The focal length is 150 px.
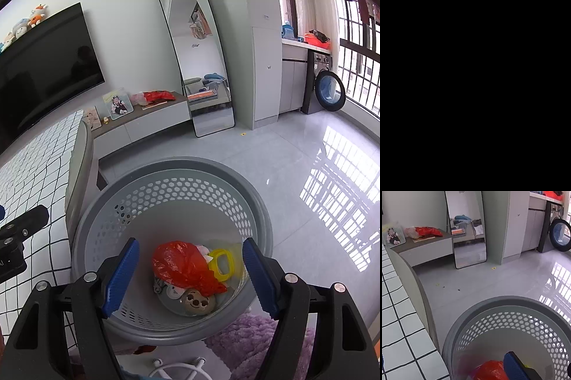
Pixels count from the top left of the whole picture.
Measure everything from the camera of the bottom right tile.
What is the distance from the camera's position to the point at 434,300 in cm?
125.1

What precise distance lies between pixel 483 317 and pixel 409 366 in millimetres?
183

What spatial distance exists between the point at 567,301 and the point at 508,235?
37.50 inches

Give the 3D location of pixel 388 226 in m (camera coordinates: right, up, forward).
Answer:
(-0.774, 0.596, 1.160)

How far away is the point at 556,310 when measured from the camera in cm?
131.2

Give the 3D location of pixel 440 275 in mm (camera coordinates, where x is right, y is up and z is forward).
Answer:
(-371, 105, 1526)

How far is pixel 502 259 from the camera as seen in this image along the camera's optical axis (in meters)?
1.755

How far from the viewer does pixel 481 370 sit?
1.057ft

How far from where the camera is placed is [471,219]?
1.503 metres

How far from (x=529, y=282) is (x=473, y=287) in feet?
2.097

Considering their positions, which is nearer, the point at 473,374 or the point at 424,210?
the point at 473,374

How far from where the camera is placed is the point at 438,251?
1404 millimetres

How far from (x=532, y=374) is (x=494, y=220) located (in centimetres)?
167.2

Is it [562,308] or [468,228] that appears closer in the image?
[562,308]

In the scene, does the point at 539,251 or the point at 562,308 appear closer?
the point at 562,308

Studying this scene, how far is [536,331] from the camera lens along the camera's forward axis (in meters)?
0.327

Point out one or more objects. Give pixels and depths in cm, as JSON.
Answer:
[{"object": "crumpled red plastic bag", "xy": [490, 379], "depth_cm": 30.1}, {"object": "grey perforated basket", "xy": [514, 303], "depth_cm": 31.2}]

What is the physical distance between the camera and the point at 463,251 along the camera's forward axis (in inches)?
63.44
